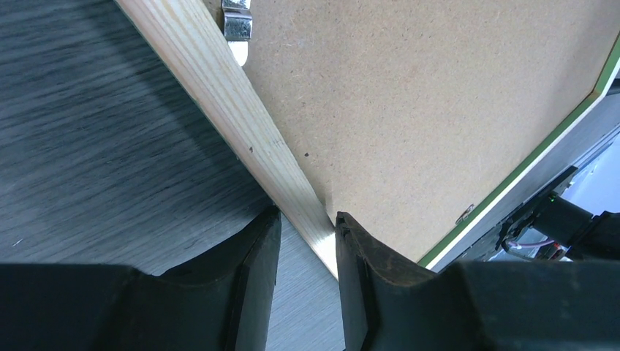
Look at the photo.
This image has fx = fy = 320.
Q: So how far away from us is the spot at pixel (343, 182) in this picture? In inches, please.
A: 6.6 inches.
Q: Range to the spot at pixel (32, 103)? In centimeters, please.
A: 7.7 centimeters.
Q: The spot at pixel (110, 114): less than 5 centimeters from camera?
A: No.
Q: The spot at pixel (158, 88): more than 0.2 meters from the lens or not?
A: No.
